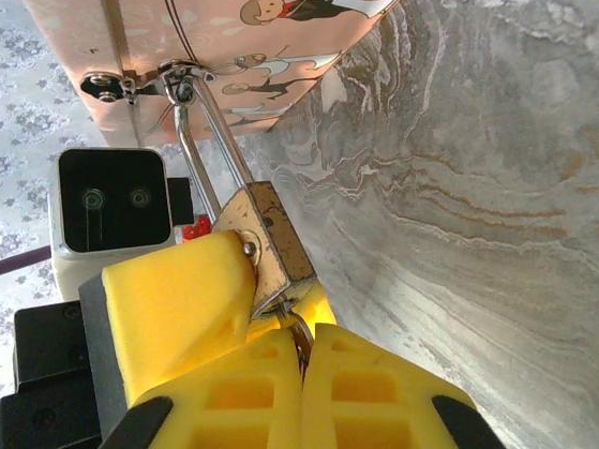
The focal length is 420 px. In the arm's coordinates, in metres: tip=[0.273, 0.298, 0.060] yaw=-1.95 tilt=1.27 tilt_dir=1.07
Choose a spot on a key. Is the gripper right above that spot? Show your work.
Key: at (297, 324)
Going straight down, the gripper lands at: (459, 313)
Gap right in the image ≈ 0.000 m
Gap up in the image ≈ 0.006 m, after correcting for the viewing angle (in raw pixels, the point is below the landing spot)
Image right, in the arm's axes = (cos(yaw), sin(yaw)) = (cos(-1.95), sin(-1.95)) = (-0.370, -0.929)
Image up, in the arm's axes = (-sin(yaw), cos(yaw)) = (0.929, -0.370)
Move = gap right · image right + gap up · image up = 0.000 · (-0.370, -0.929) + 0.006 · (0.929, -0.370) = (0.006, -0.002) m
Target = tip + move = (0.273, 0.298) + (0.006, -0.002) = (0.279, 0.296) m
Length of the move = √(0.006² + (-0.002)²) = 0.006 m
Lined up (within 0.02 m)? 0.006 < 0.02, so yes
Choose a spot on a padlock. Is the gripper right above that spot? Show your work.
Padlock: at (270, 237)
Going straight down, the gripper lands at: (459, 313)
Gap right in the image ≈ -0.007 m
Gap up in the image ≈ 0.025 m
Image right, in the arm's axes = (cos(yaw), sin(yaw)) = (cos(-1.95), sin(-1.95)) = (-0.370, -0.929)
Image up, in the arm's axes = (-sin(yaw), cos(yaw)) = (0.929, -0.370)
Move = gap right · image right + gap up · image up = -0.007 · (-0.370, -0.929) + 0.025 · (0.929, -0.370) = (0.026, -0.003) m
Target = tip + move = (0.273, 0.298) + (0.026, -0.003) = (0.299, 0.295) m
Length of the move = √(0.026² + (-0.003)²) = 0.026 m
Lined up (within 0.02 m)? 0.026 ≥ 0.02, so no
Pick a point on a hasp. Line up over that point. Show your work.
Hasp: at (173, 76)
Going straight down, the gripper lands at: (459, 313)
Gap right in the image ≈ -0.058 m
Gap up in the image ≈ 0.057 m
Image right, in the arm's axes = (cos(yaw), sin(yaw)) = (cos(-1.95), sin(-1.95)) = (-0.370, -0.929)
Image up, in the arm's axes = (-sin(yaw), cos(yaw)) = (0.929, -0.370)
Move = gap right · image right + gap up · image up = -0.058 · (-0.370, -0.929) + 0.057 · (0.929, -0.370) = (0.074, 0.033) m
Target = tip + move = (0.273, 0.298) + (0.074, 0.033) = (0.347, 0.331) m
Length of the move = √(0.074² + 0.033²) = 0.081 m
Lined up already (within 0.02 m)? 0.081 ≥ 0.02, so no
